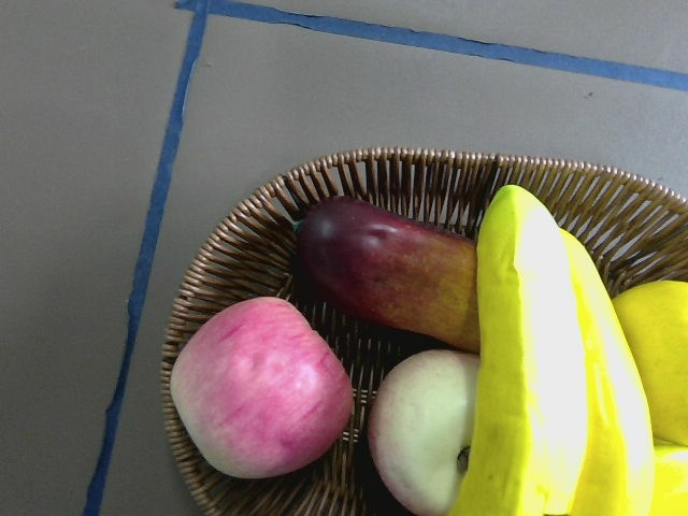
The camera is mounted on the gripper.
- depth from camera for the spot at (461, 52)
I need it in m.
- 0.299 m
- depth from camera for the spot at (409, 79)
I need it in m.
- 0.300 m
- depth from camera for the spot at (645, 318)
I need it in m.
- 0.227 m
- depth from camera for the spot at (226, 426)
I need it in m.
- 0.203 m
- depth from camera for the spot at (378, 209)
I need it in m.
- 0.247 m
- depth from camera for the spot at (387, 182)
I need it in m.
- 0.267 m
